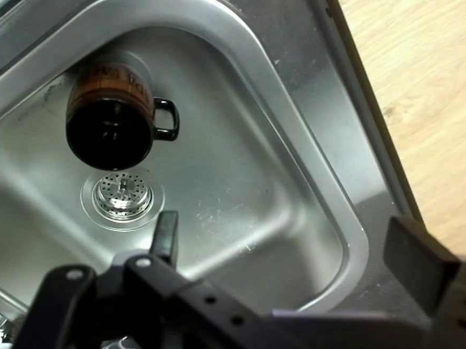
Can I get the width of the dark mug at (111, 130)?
101 millimetres.
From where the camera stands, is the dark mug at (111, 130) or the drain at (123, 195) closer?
The dark mug.
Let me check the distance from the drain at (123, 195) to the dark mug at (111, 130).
193 millimetres.
